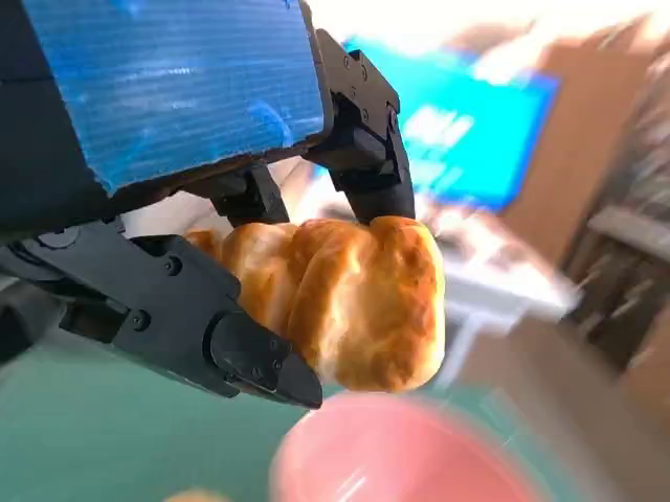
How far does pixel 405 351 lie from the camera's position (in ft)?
0.407

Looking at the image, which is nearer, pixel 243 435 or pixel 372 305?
pixel 372 305

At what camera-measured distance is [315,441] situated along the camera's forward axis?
33.4cm

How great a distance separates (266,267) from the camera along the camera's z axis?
133mm

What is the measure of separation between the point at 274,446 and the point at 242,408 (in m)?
0.061

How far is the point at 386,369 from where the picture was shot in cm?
12.6

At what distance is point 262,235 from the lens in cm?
13.6

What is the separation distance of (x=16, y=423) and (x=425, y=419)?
357mm

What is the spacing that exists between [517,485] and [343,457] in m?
0.138

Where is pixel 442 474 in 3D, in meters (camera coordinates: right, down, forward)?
(0.089, 0.182, 0.336)

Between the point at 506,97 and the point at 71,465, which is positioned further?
the point at 506,97

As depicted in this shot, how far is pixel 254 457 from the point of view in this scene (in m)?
0.398

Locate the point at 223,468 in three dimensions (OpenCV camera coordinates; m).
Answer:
(-0.102, 0.198, 0.376)

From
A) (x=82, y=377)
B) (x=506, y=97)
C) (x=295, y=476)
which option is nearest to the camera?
(x=295, y=476)

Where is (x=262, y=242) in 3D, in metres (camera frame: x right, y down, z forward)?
(-0.024, -0.004, 0.135)

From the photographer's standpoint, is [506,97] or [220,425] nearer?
[220,425]

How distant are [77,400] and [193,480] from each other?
14.7cm

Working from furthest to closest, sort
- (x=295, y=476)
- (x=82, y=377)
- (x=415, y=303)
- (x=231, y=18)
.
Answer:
(x=82, y=377)
(x=295, y=476)
(x=415, y=303)
(x=231, y=18)

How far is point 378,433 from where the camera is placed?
0.355 meters

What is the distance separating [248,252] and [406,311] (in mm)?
53

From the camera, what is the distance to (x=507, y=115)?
1.098 meters

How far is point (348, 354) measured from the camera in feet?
0.427
